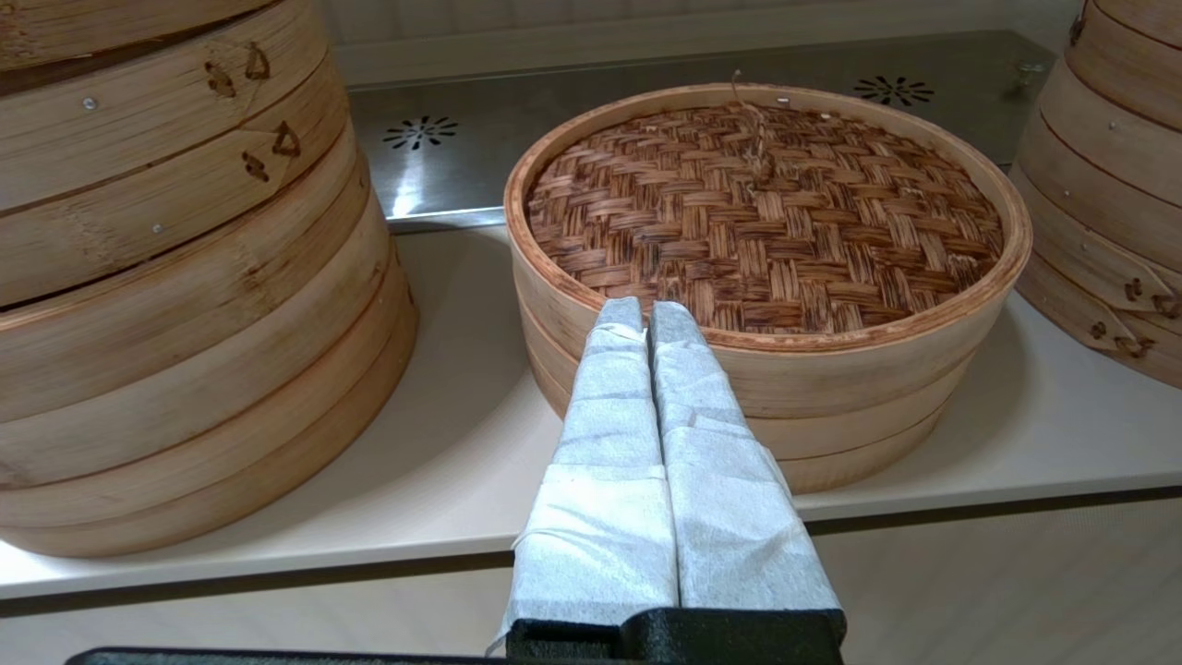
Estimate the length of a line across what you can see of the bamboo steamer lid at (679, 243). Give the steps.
Real span ≈ 24.0 cm
Edges: (508, 188), (980, 341)
Span in pixels = √((980 − 508)² + (341 − 188)²) = 496 px
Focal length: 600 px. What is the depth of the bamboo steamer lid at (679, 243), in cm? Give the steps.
Distance from the camera = focal length × real span ÷ span in pixels = 600 × 24.0 ÷ 496 = 29.0 cm
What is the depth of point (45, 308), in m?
0.213
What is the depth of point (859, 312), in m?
0.256
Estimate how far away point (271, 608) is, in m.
0.331
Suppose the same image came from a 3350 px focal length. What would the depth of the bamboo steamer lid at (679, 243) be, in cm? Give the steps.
Distance from the camera = focal length × real span ÷ span in pixels = 3350 × 24.0 ÷ 496 = 162.1 cm
